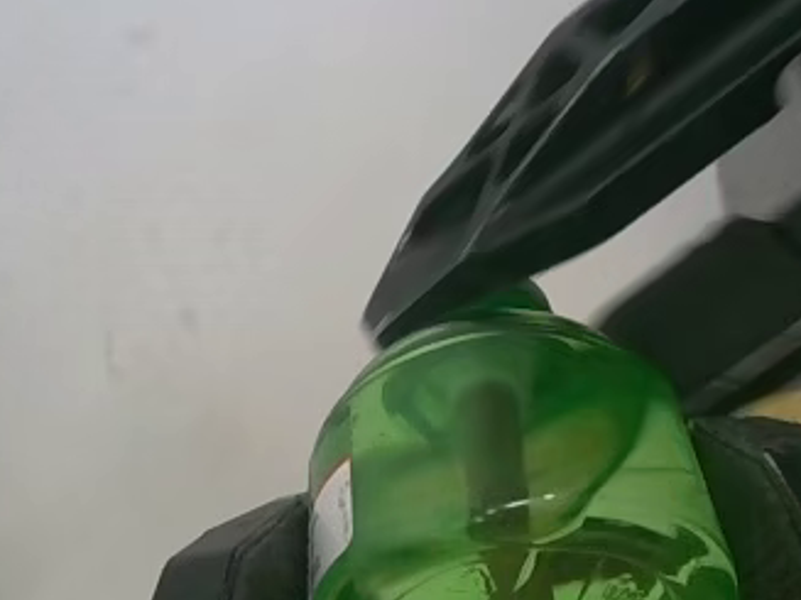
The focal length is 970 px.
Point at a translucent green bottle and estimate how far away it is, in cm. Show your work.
Location: (520, 564)
Edges: (313, 588), (696, 460)
Size in the image = √((696 − 313)² + (588 − 460)²) = 404 px
Actual size ≈ 4.0 cm
Depth = focal length × actual size ÷ size in the image = 970 × 4.0 ÷ 404 = 9.6 cm
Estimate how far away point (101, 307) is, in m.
0.314
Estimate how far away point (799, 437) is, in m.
0.091
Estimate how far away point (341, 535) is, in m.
0.094
